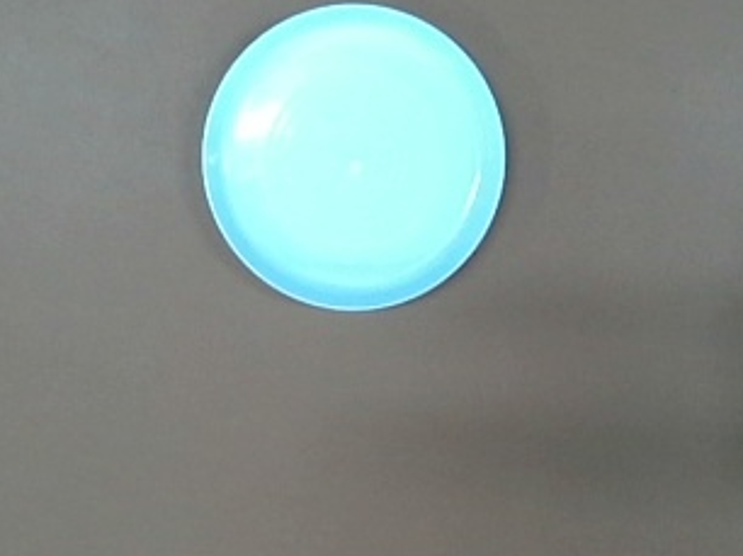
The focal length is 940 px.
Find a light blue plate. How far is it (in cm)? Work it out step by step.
Location: (355, 134)
Edge pixels: (354, 6), (354, 309)
Span in pixels = 309 − 6 = 303 px
Physical span ≈ 18.5 cm
Distance from the camera = focal length × physical span ÷ span in pixels = 940 × 18.5 ÷ 303 = 57.4 cm
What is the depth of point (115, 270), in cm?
60.0
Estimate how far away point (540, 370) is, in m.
0.616
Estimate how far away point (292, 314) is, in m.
0.607
